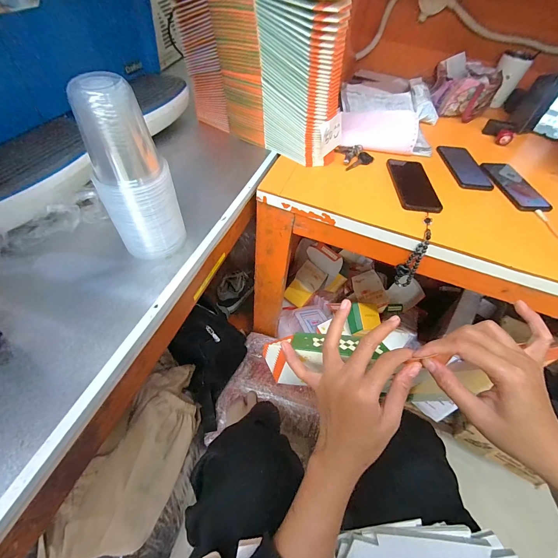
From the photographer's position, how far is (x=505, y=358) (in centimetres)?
23.7

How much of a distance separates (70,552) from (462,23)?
1.462 meters

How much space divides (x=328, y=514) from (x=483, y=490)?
0.231m

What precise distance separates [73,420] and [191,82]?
26.95 inches

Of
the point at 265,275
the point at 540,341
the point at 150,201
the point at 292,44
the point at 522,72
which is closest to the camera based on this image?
the point at 540,341

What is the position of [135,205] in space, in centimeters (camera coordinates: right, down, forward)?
(-18.5, -9.5, 37.5)

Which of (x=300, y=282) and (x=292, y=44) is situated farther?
(x=300, y=282)

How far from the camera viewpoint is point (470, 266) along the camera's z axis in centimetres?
51.0

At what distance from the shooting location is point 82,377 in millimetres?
314

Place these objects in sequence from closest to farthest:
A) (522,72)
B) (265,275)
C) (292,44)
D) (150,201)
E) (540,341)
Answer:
(540,341) < (150,201) < (292,44) < (265,275) < (522,72)

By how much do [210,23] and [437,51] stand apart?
754mm

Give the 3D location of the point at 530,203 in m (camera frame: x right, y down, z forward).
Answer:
(0.519, -0.155, 0.596)

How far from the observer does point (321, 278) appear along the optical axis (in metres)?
1.172

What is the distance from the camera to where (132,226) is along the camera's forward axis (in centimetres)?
39.5

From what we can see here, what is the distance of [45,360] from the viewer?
326mm

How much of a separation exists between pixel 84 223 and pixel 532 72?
1219 mm

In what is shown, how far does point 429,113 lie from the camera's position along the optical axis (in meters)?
0.787

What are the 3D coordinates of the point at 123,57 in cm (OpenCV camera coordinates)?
(-31.4, -44.7, 58.3)

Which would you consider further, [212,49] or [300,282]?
[300,282]

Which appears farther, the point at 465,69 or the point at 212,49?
the point at 465,69

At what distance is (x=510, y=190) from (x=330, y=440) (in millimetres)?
662

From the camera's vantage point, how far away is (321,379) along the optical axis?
27.7 cm

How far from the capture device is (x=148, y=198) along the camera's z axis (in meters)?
0.380
